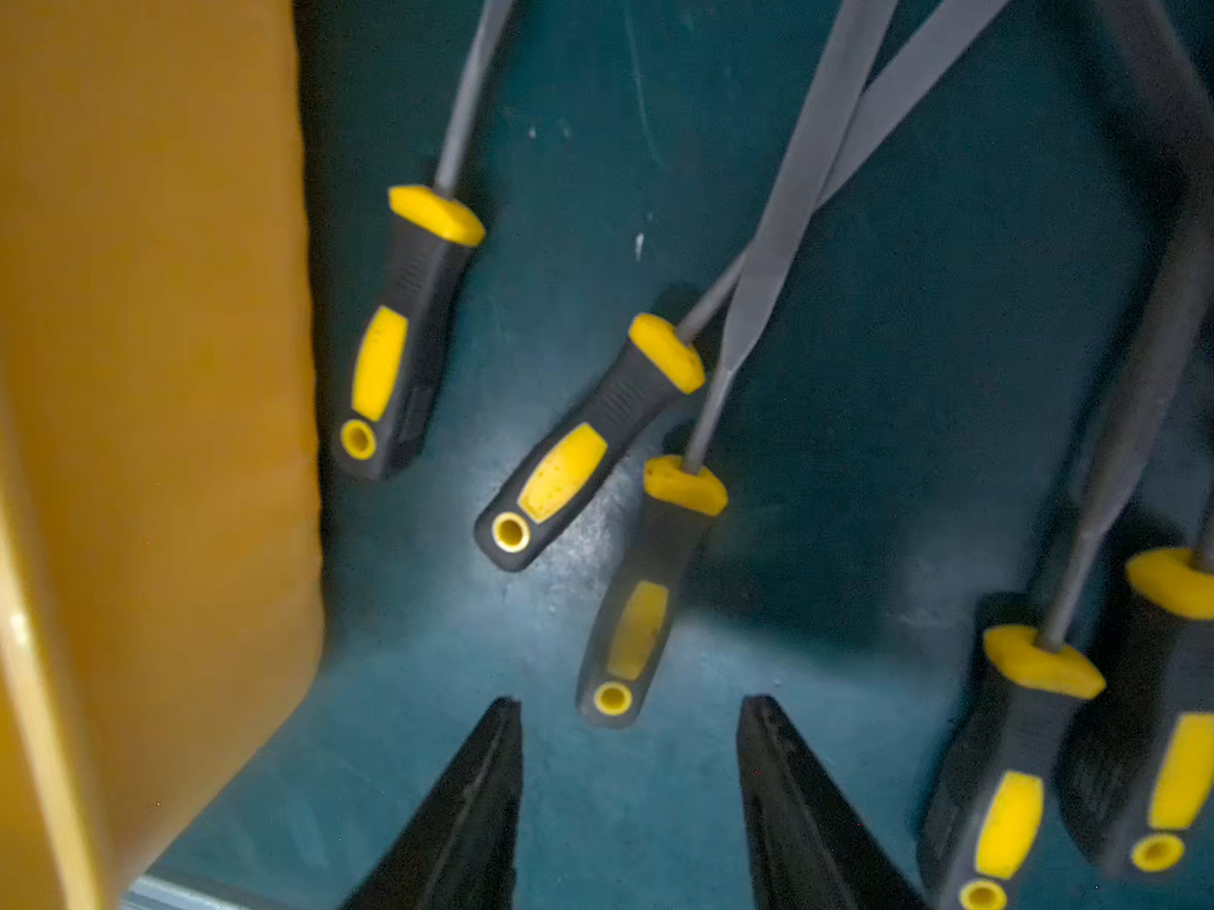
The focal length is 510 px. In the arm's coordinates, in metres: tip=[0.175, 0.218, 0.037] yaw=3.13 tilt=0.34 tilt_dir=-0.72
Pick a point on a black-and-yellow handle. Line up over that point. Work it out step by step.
Black-and-yellow handle: at (658, 373)
Spot straight below the gripper: (625, 686)
Error right in the picture ~ 0.004 m
Error up in the picture ~ 0.061 m
Picture right, in the arm's axes = (cos(yaw), sin(yaw)) = (cos(3.13), sin(3.13)) = (-1.000, 0.012)
Picture up, in the arm's axes = (-sin(yaw), cos(yaw)) = (-0.012, -1.000)
Move = error right * picture right + error up * picture up = 0.004 * (-1.000, 0.012) + 0.061 * (-0.012, -1.000) = (-0.005, -0.061) m
New position = tip + move = (0.175, 0.218) + (-0.005, -0.061) = (0.170, 0.157) m
Distance to move = sqrt((-0.005)**2 + (-0.061)**2) = 0.061 m
Already lined up (within 0.02 m)? 0.061 >= 0.02, so no
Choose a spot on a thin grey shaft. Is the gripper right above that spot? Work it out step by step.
Thin grey shaft: at (479, 59)
Spot straight below the gripper: (625, 686)
Error right in the picture ~ -0.033 m
Error up in the picture ~ 0.116 m
Picture right, in the arm's axes = (cos(yaw), sin(yaw)) = (cos(3.13), sin(3.13)) = (-1.000, 0.012)
Picture up, in the arm's axes = (-sin(yaw), cos(yaw)) = (-0.012, -1.000)
Move = error right * picture right + error up * picture up = -0.033 * (-1.000, 0.012) + 0.116 * (-0.012, -1.000) = (0.032, -0.116) m
New position = tip + move = (0.175, 0.218) + (0.032, -0.116) = (0.207, 0.102) m
Distance to move = sqrt(0.032**2 + (-0.116)**2) = 0.120 m
Lined up (within 0.02 m)? 0.120 >= 0.02, so no
